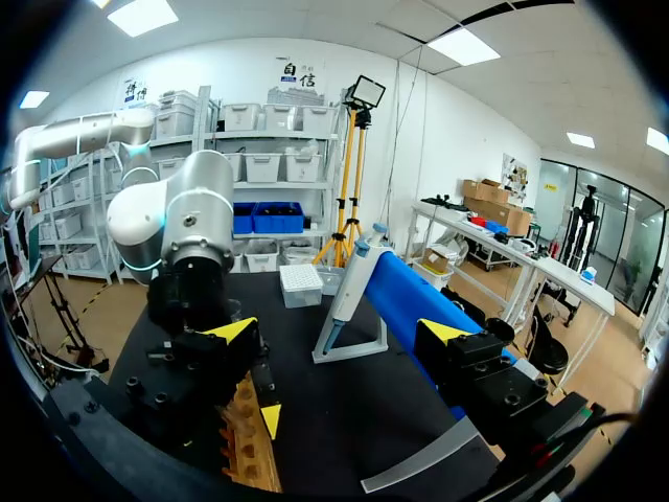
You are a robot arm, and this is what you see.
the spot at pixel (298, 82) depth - 182.8 cm
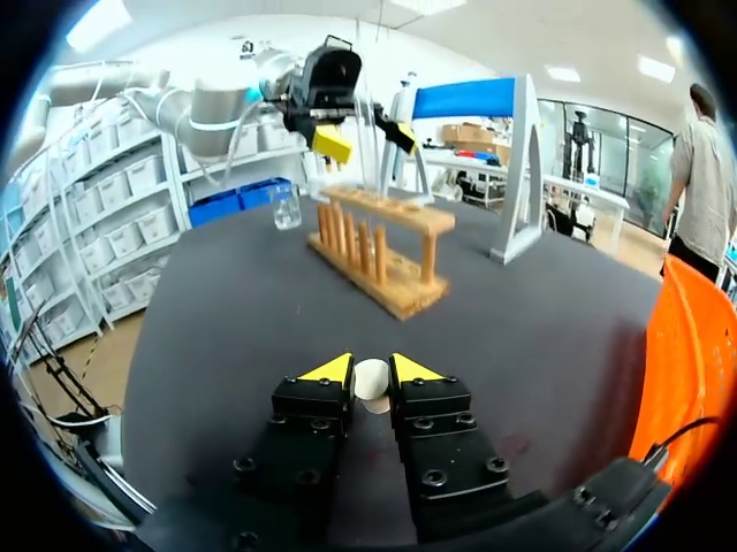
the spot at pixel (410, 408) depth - 7.2 cm
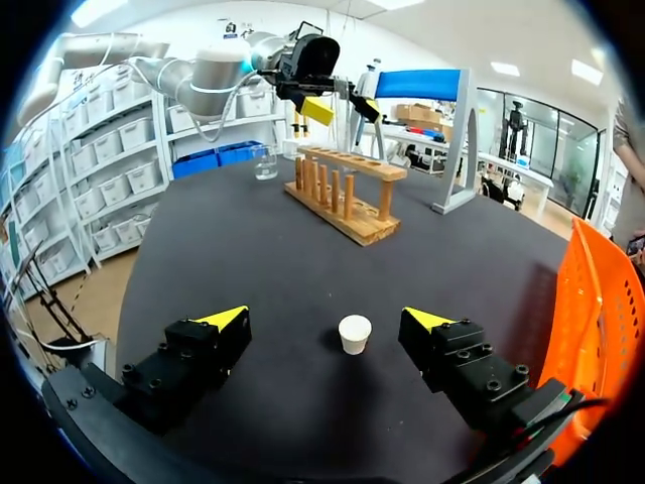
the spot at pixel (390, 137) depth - 210.3 cm
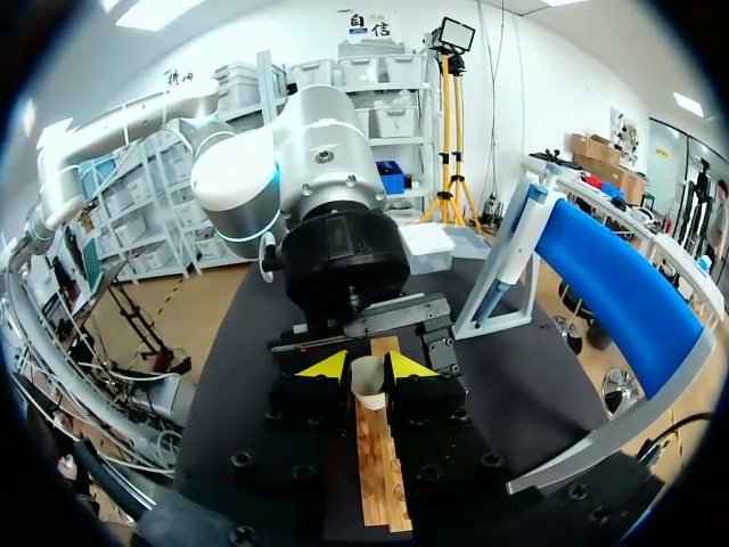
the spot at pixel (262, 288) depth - 55.3 cm
